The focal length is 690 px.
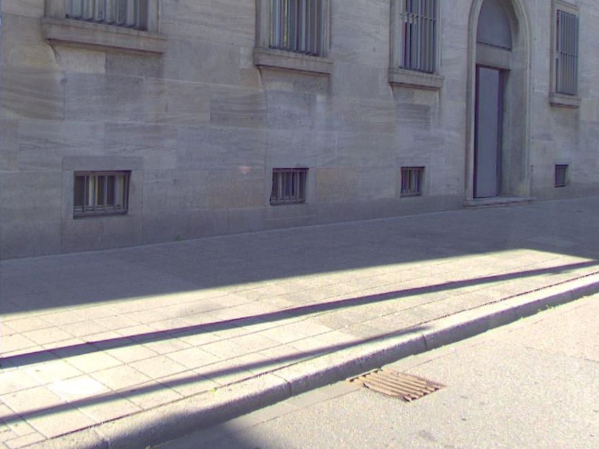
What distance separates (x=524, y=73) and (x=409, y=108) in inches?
190

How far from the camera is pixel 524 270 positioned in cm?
838

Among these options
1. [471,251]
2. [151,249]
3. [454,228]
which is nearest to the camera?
[151,249]

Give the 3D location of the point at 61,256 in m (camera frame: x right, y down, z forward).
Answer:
(-2.56, 0.35, 7.22)

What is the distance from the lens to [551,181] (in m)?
17.4

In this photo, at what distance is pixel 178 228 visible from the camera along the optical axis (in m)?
8.82

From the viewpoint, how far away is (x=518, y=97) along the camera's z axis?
1636cm

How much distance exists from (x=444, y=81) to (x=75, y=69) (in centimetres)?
788

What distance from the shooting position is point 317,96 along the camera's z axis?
10728 millimetres

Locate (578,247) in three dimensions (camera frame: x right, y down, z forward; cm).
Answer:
(374, 26, 1031)

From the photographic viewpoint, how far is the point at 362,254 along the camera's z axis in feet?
27.9

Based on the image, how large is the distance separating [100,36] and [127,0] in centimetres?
61

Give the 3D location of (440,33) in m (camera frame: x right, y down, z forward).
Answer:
(2.58, -3.44, 13.18)

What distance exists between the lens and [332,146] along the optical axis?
11.1m

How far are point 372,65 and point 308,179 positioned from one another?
2.39 meters

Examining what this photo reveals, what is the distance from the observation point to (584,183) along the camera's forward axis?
1886 centimetres

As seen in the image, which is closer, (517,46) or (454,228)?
(454,228)

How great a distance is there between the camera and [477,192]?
15106 mm

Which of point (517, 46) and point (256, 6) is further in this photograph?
point (517, 46)

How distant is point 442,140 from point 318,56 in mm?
4056

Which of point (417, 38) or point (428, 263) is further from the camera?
point (417, 38)

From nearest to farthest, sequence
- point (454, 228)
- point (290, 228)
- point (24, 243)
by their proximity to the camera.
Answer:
point (24, 243) < point (290, 228) < point (454, 228)

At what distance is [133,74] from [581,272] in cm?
560
